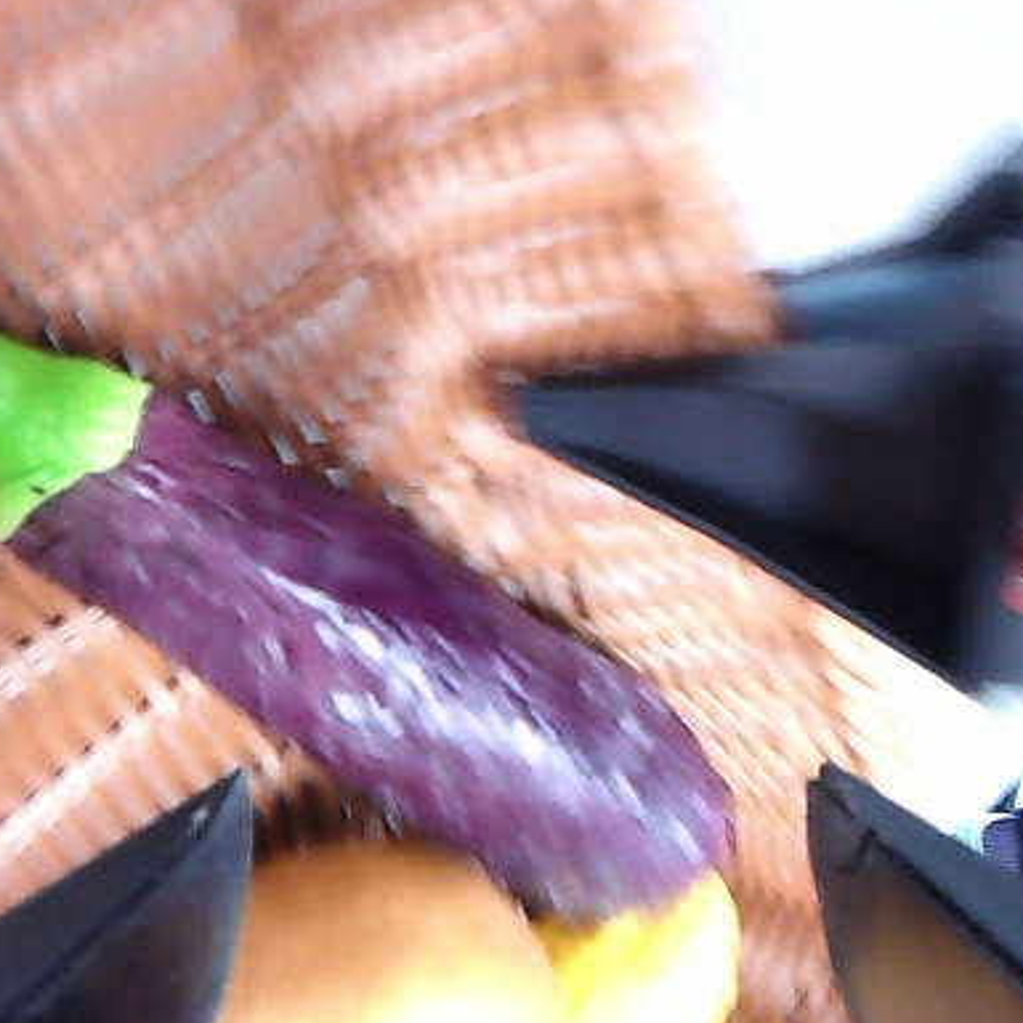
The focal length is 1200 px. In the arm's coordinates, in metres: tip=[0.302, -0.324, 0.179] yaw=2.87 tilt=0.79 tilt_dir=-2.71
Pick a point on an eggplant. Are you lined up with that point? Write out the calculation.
Eggplant: at (495, 734)
Spot straight below the gripper: (529, 809)
Gap right in the image ≈ 0.035 m, ignoring height (the point only appears left of the landing spot because of the viewpoint)
Gap up in the image ≈ 0.007 m
Image right, in the arm's axes = (cos(yaw), sin(yaw)) = (cos(2.87), sin(2.87)) = (-0.963, 0.268)
Image up, in the arm's axes = (-sin(yaw), cos(yaw)) = (-0.268, -0.963)
Move = gap right × image right + gap up × image up = 0.035 × (-0.963, 0.268) + 0.007 × (-0.268, -0.963) = (-0.036, 0.003) m
Goal = tip + move = (0.302, -0.324) + (-0.036, 0.003) = (0.266, -0.321) m
Length of the move = √((-0.036)² + 0.003²) = 0.036 m
Lined up (within 0.02 m)? 0.036 ≥ 0.02, so no
